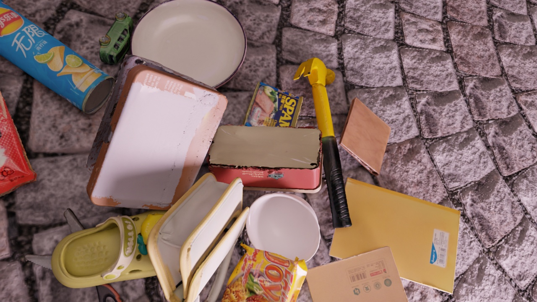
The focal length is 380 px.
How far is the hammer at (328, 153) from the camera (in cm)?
66.2
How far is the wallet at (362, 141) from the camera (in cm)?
69.8
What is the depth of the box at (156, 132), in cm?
50.5
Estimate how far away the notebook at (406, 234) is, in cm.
65.5
